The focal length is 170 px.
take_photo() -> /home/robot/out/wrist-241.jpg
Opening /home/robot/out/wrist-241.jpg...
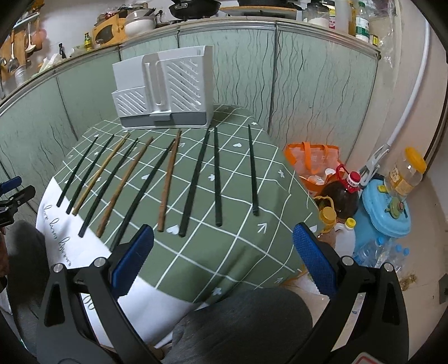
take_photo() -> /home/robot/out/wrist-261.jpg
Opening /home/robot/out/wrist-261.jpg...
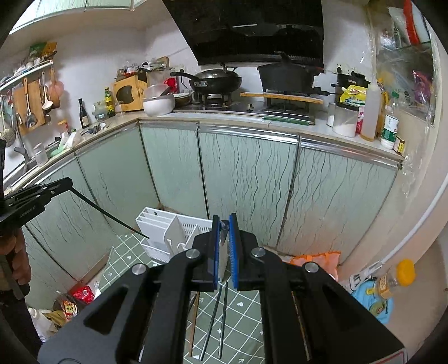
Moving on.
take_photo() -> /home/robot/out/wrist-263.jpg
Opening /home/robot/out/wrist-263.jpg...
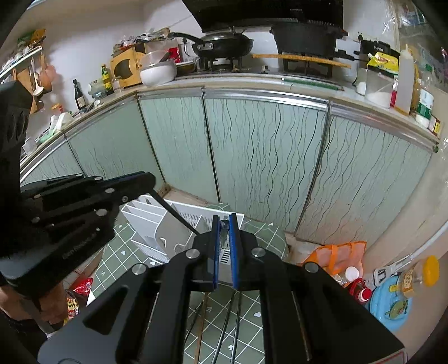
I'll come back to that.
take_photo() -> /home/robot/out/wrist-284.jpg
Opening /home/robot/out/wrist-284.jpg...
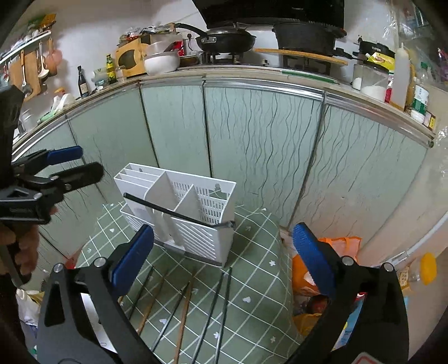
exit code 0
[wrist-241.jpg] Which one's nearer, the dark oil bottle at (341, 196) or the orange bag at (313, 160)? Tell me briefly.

Going with the dark oil bottle.

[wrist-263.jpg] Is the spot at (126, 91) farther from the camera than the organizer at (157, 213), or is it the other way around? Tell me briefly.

The spot at (126, 91), by depth.

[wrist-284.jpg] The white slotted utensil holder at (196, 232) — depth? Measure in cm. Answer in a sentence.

It's 26.6 cm away.

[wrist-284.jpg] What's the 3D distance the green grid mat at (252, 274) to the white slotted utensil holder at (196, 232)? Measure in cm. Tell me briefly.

~17.4 cm

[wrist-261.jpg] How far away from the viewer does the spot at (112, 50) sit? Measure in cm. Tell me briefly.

Approximately 95.1 cm.

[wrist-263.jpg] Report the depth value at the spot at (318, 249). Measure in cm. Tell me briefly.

54.9 cm or so.

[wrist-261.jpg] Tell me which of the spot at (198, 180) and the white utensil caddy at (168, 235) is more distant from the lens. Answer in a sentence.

I'd go with the spot at (198, 180).

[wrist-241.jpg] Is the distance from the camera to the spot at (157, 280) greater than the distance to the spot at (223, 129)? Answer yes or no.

No.

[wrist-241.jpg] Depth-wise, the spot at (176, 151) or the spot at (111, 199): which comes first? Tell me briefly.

Going with the spot at (111, 199).

